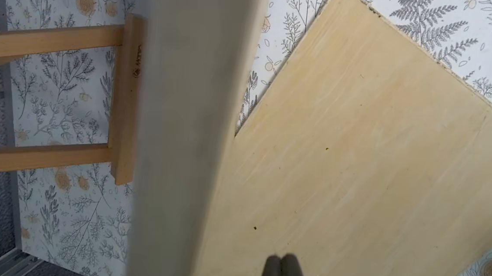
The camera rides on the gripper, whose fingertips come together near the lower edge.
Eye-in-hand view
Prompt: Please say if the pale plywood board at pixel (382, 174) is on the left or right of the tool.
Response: Right!

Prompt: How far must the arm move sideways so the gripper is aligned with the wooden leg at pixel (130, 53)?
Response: 158 millimetres left.

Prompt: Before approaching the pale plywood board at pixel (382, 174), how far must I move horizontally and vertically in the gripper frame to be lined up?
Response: It's 117 millimetres right and 130 millimetres down.

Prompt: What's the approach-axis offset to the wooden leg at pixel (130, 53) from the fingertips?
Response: Approx. 240 millimetres.

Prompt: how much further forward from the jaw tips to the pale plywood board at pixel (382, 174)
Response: 197 millimetres more.

